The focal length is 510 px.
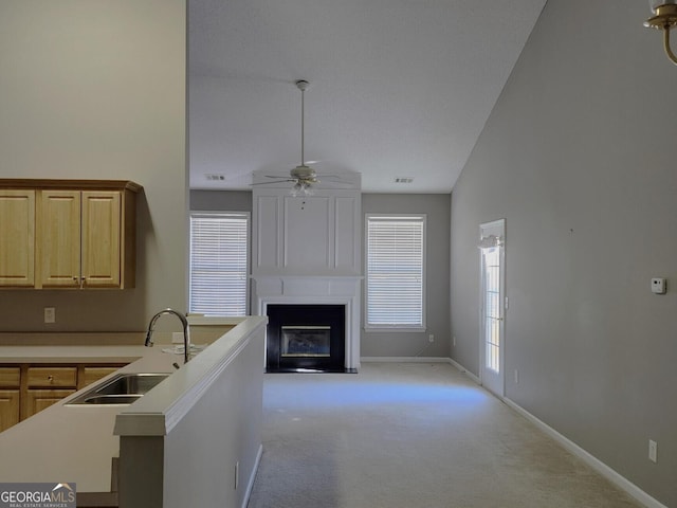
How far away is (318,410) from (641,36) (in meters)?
4.26

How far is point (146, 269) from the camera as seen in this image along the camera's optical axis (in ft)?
12.6

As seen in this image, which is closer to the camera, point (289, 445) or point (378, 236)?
point (289, 445)

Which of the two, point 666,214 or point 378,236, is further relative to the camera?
point 378,236

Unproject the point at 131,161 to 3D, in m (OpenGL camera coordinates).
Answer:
(-1.54, 0.69, -3.82)

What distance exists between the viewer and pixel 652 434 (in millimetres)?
3162

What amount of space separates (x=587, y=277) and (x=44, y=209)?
159 inches

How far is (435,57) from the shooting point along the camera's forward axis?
5250 mm

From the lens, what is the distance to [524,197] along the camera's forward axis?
5.23m

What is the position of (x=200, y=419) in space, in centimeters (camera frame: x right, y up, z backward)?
(-47, -57, -176)

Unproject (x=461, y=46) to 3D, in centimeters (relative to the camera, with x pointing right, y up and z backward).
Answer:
(122, 206, -511)

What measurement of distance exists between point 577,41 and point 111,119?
12.3 ft

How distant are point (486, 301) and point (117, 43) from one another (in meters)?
4.85

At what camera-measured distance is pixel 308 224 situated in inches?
299

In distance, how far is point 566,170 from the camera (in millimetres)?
4379

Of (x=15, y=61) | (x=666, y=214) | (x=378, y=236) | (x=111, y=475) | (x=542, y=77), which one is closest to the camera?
(x=111, y=475)

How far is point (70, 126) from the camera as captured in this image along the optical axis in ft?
12.4

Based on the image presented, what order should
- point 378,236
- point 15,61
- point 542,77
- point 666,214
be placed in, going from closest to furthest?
point 666,214 < point 15,61 < point 542,77 < point 378,236

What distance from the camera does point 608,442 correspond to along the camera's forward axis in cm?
365

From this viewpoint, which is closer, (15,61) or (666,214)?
(666,214)

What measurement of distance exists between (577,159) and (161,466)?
3.99m

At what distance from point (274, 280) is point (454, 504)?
15.7ft

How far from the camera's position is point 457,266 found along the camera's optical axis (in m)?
7.71
